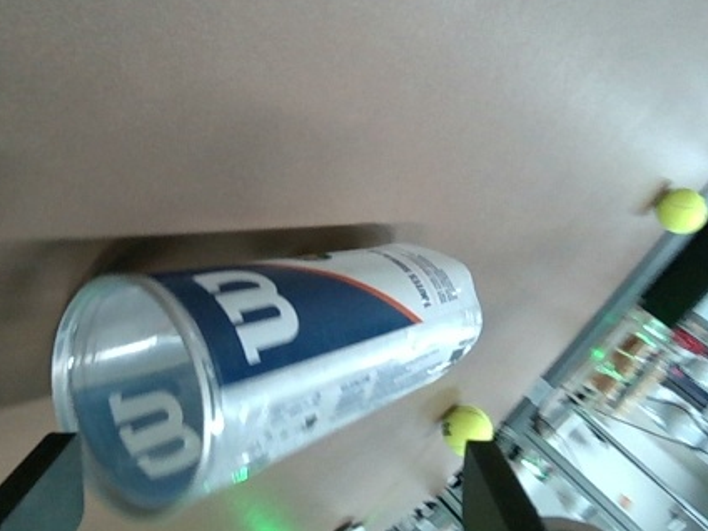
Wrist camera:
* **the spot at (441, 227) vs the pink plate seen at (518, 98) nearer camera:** Not in this picture.
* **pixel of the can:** (276, 364)
